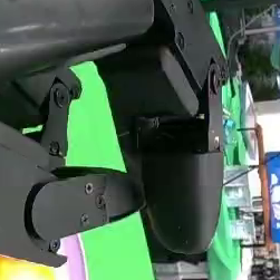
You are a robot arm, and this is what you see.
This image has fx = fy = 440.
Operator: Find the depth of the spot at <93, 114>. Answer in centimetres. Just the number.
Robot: 52.7
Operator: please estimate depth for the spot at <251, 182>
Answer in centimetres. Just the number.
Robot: 109.4
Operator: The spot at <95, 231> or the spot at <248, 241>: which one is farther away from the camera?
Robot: spot at <248, 241>
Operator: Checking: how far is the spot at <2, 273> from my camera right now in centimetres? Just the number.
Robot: 26.1
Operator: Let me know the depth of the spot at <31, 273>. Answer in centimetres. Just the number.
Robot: 26.9
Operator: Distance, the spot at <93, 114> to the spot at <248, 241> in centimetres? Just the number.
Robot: 77.4
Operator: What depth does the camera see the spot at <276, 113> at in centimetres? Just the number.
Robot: 214.3
